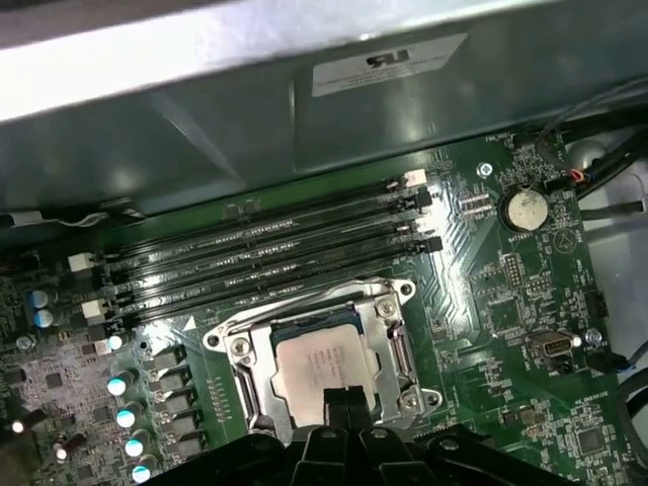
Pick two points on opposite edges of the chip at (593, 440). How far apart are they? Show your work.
Real size: about 1.3 cm
Edges: (579, 444), (603, 438)
Apparent size = sqrt((603 - 579)^2 + (444 - 438)^2) = 25 px
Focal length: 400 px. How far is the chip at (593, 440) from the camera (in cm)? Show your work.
Distance from the camera = focal length * real size / apparent size = 400 * 1.3 / 25 = 20.8 cm
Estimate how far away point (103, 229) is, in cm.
18.3
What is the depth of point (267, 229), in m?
0.187
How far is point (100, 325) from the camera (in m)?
0.166
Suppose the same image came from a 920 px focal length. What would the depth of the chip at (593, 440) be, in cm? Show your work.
Distance from the camera = focal length * real size / apparent size = 920 * 1.3 / 25 = 47.8 cm
